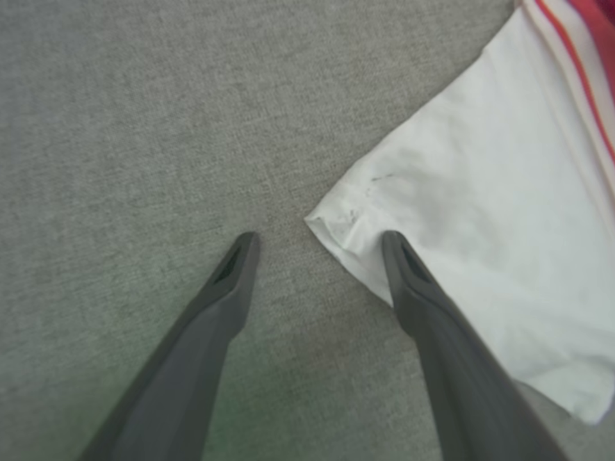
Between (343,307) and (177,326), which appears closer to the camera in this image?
(177,326)

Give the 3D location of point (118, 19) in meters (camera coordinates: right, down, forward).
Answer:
(-0.062, -0.069, 0.097)

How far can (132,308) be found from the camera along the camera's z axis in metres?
0.092

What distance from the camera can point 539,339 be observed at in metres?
0.101

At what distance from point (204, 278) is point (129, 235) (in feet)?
0.084

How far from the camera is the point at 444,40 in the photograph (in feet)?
0.361

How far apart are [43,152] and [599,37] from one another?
19.4cm

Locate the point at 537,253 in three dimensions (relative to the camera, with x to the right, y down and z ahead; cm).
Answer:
(7.8, 0.8, 10.5)

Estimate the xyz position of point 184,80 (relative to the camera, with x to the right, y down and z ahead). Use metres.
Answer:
(-0.039, -0.048, 0.098)

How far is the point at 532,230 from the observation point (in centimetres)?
10.5

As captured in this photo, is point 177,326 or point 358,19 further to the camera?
point 358,19

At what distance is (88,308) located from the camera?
0.296ft

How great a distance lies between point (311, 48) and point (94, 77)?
0.070 meters

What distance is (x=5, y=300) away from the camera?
88mm

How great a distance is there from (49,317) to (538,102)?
6.84 inches

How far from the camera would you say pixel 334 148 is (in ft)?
0.333

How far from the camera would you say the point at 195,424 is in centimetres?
6.6

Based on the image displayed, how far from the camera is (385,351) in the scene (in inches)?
3.99

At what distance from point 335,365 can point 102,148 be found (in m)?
0.098

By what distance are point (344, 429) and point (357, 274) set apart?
0.049m
